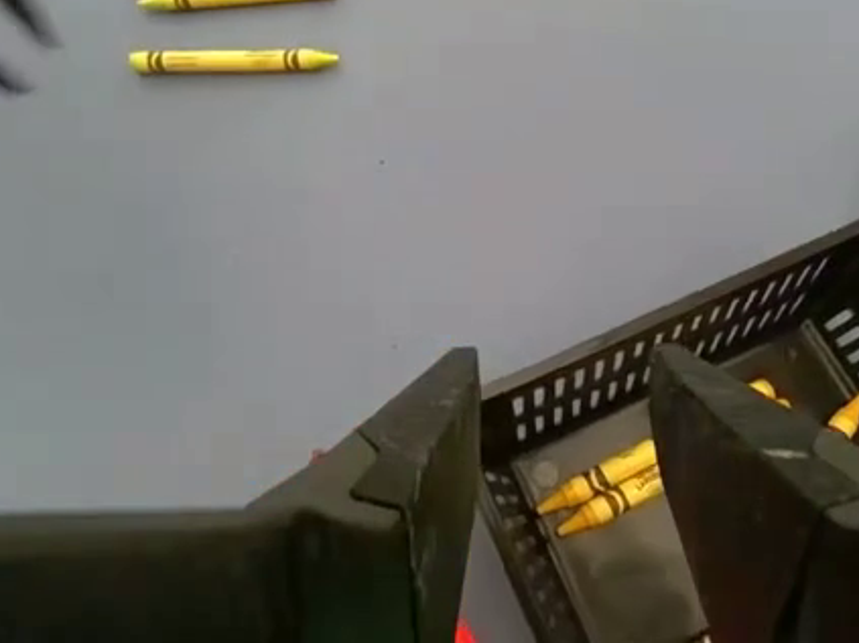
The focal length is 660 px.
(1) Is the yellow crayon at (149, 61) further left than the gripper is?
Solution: Yes
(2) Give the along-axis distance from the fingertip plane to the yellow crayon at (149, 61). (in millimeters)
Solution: The yellow crayon at (149, 61) is 214 mm ahead.
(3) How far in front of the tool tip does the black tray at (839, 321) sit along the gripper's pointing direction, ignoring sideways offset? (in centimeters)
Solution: Roughly 12.0 cm.
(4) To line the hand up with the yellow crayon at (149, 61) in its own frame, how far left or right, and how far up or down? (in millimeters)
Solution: Shift 168 mm to the left and 42 mm up.
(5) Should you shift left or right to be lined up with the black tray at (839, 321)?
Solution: Right, no doubt.
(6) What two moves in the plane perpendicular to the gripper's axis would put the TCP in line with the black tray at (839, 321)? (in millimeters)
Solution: The alignment correction needed for the black tray at (839, 321) in the end effector's frame is 113 mm to the right and 43 mm down.
